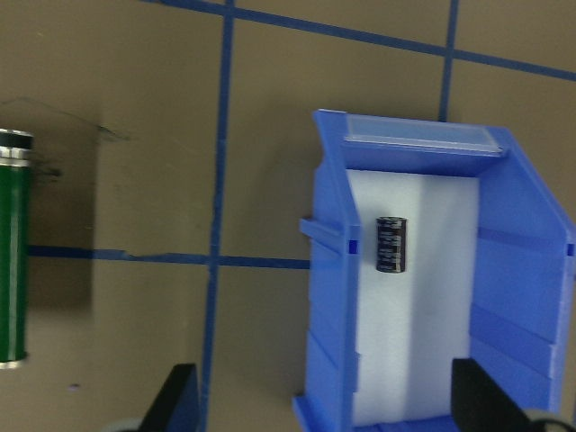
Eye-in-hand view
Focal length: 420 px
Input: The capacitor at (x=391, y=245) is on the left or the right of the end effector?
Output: Hmm, right.
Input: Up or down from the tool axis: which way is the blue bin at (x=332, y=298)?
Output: It's down.
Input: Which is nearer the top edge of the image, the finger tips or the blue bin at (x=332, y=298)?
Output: The blue bin at (x=332, y=298) is closer to the top edge than the finger tips.
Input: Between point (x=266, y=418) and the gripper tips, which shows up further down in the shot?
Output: Point (x=266, y=418) is further down in the shot.
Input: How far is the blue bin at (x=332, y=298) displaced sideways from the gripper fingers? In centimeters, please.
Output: Probably 2.3 centimeters to the right.
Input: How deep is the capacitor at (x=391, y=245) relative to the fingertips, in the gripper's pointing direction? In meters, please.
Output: Still 0.265 meters.
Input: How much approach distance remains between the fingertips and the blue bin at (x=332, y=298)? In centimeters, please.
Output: Roughly 18.8 centimeters.
